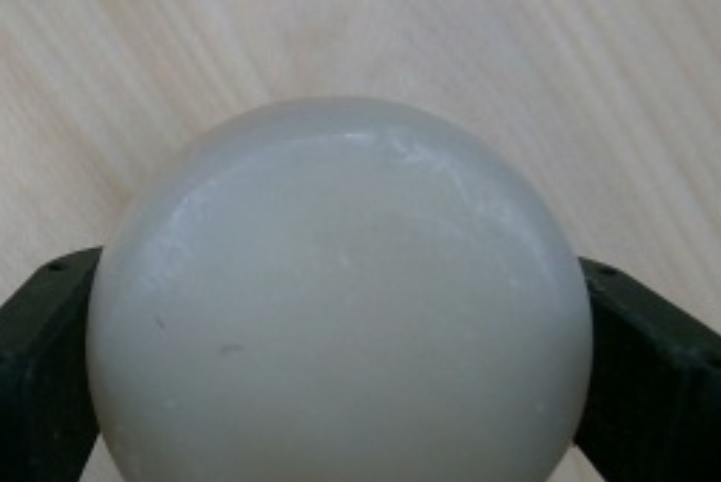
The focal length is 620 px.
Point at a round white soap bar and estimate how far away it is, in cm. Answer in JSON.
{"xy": [340, 329], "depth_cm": 6.5}
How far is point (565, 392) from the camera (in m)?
0.07
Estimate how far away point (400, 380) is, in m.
0.07
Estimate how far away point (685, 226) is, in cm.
16.6
